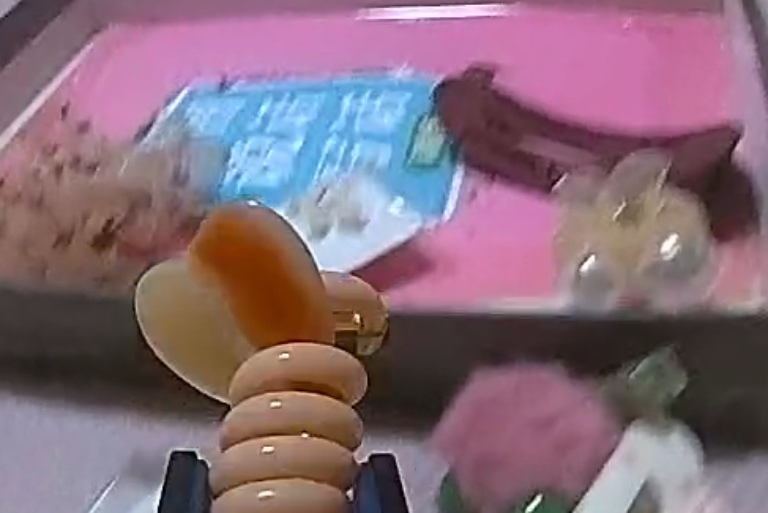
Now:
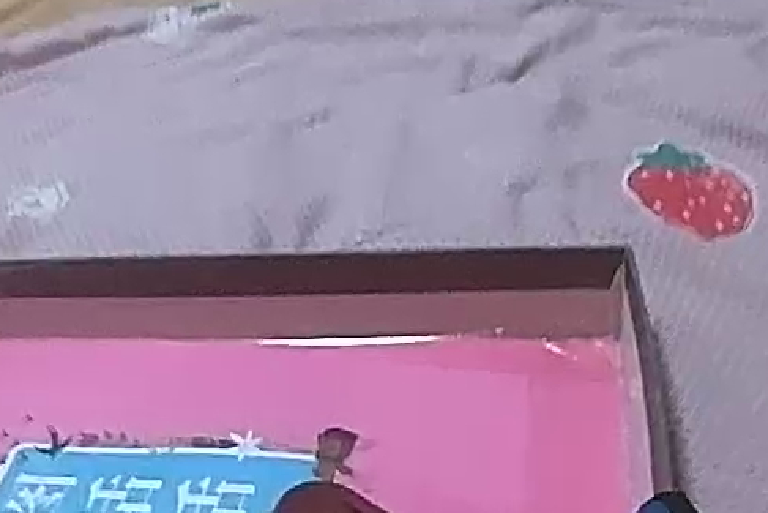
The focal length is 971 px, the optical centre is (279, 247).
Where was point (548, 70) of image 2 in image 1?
out of view
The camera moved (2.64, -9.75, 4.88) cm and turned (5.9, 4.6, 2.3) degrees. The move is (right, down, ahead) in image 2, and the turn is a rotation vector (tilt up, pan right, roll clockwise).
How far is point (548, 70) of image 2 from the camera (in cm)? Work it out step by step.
Match in image 1: out of view, so can't triangulate
Depth by eye ≈ 50.4 cm
